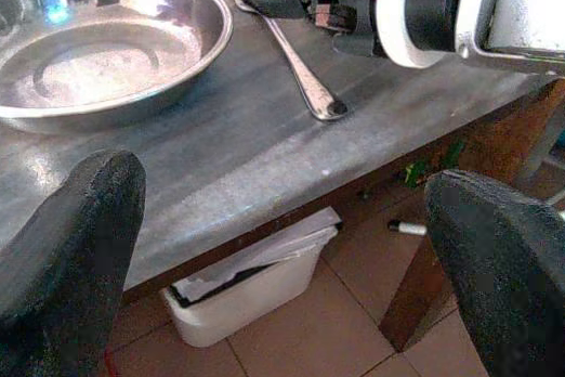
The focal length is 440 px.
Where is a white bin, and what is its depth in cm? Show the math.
Location: (245, 278)
Endpoints: (174, 322), (323, 249)
Apparent size = √((323 − 174)² + (322 − 249)²) = 166 px
Real size ≈ 28.7 cm
Depth = focal length × real size / apparent size = 440 × 28.7 / 166 = 76.1 cm
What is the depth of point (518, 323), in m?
0.068
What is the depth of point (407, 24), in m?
0.202
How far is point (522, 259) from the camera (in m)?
0.068
